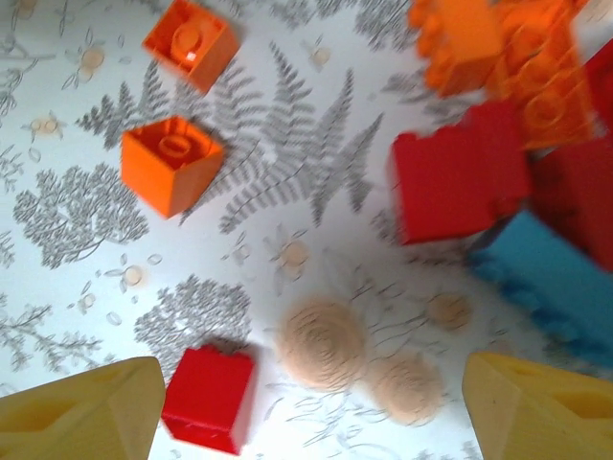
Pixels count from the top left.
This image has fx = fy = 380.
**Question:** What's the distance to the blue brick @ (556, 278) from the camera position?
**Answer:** About 13.1 cm from the camera.

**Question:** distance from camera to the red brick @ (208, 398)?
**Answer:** Its depth is about 14.8 cm.

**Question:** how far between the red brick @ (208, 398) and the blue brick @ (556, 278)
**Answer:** About 13.8 cm, straight-line.

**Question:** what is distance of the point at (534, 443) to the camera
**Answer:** Roughly 6.7 cm.

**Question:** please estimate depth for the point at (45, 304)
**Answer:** The camera is 18.6 cm from the point at (45, 304).

